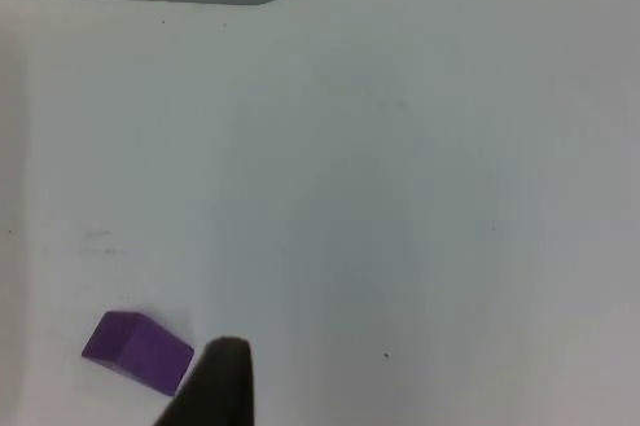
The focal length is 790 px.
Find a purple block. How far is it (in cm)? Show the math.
Location: (128, 342)
Edges: (127, 375), (152, 321)
Span in pixels = √((152 − 127)² + (375 − 321)²) = 60 px
True span ≈ 3.1 cm
Depth = focal length × true span ÷ span in pixels = 790 × 3.1 ÷ 60 = 40.8 cm
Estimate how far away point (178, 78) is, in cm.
54.2
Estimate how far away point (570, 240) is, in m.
0.483
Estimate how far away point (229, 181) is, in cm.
50.3
